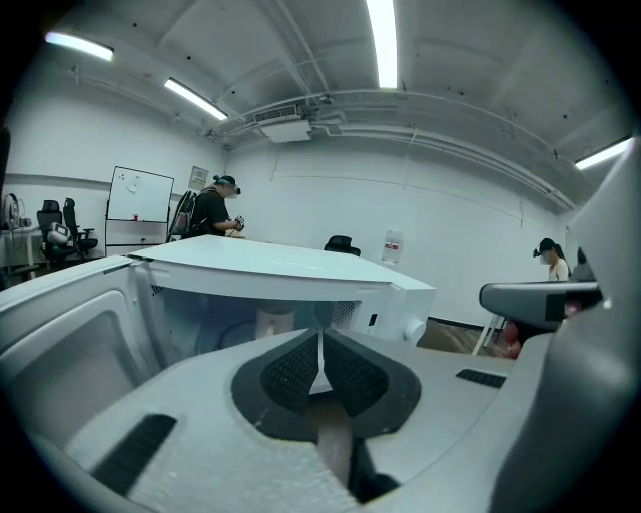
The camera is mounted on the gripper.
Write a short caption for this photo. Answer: Gripper view of a white appliance-like object in a workroom
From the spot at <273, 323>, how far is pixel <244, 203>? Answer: 11.8 ft.
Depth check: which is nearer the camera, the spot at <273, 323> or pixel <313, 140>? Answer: The spot at <273, 323>.
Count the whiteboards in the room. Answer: One
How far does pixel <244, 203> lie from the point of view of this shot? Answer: 10.4 ft.
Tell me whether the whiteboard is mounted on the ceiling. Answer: No, it's standing by the wall.
